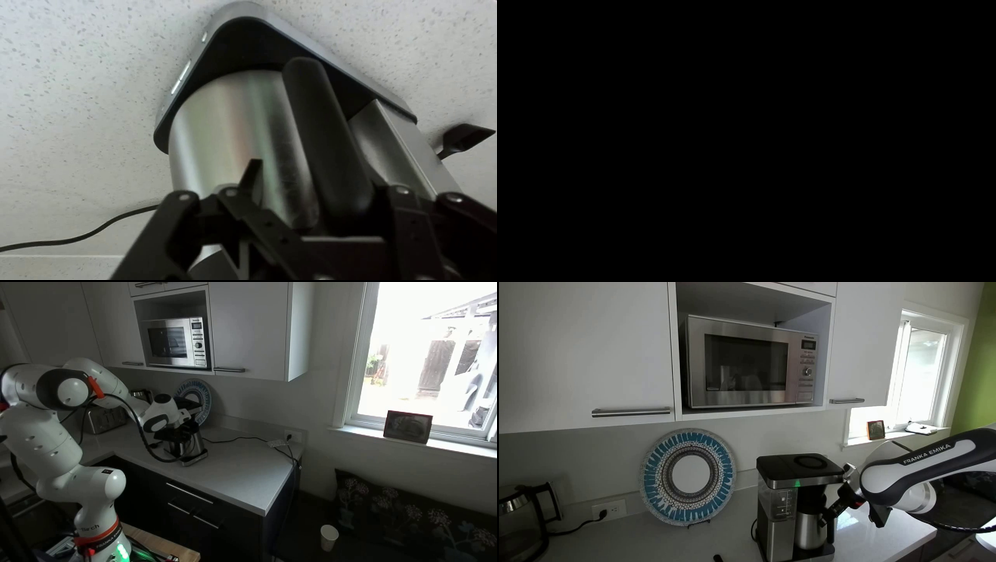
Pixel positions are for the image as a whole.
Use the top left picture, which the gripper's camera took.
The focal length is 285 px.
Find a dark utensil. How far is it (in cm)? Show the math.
Position in the image: (462, 138)
Opposite edges: (459, 124), (468, 149)
Size in the image = sqrt((468 - 459)^2 + (149 - 124)^2) = 27 px
Physical size: about 3.7 cm
Depth = focal length * physical size / size in the image = 285 * 3.7 / 27 = 39.1 cm
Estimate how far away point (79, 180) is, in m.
0.38
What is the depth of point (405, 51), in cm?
29.0
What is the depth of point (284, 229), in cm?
9.1
